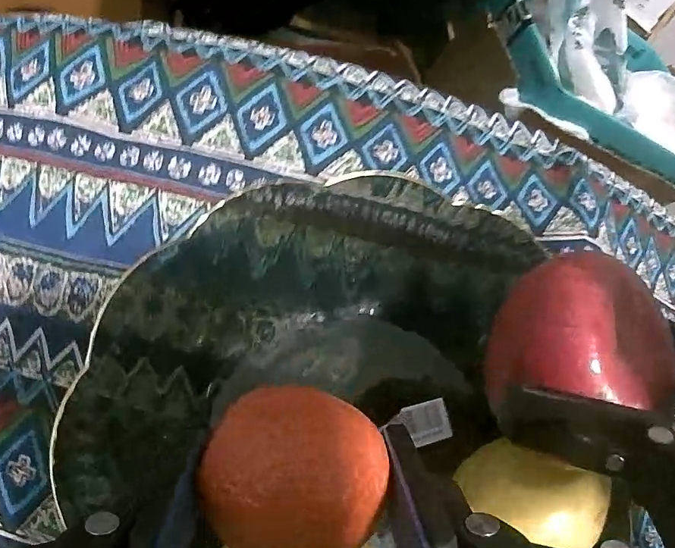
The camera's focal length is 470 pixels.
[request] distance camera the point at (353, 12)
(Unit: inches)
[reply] 26.5 in
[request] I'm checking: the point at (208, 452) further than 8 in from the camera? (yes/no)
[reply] no
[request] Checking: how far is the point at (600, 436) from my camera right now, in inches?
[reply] 3.8 in
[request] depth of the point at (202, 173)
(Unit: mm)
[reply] 230 mm
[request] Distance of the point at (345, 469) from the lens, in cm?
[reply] 8.9 cm
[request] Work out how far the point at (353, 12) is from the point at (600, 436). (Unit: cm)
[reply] 74.0 cm
